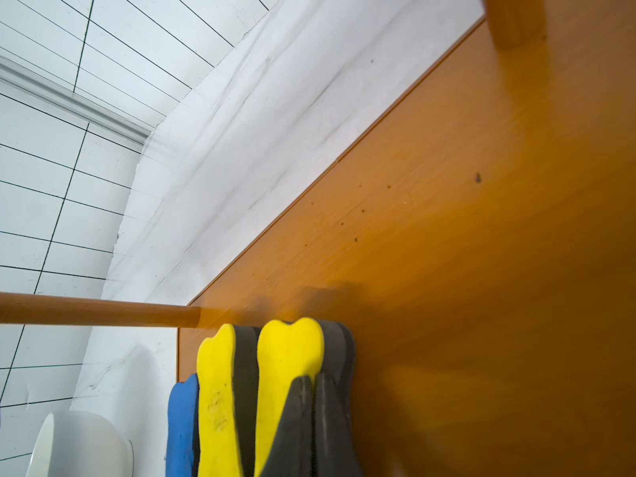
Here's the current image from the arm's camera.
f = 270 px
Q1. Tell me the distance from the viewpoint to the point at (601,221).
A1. ~0.072 m

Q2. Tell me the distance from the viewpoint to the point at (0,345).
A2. ~0.461 m

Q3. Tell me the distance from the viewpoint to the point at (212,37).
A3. ~0.351 m

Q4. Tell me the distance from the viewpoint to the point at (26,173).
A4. ~0.495 m

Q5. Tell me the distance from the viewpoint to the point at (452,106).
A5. ~0.109 m

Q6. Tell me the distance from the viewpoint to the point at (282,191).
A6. ~0.186 m

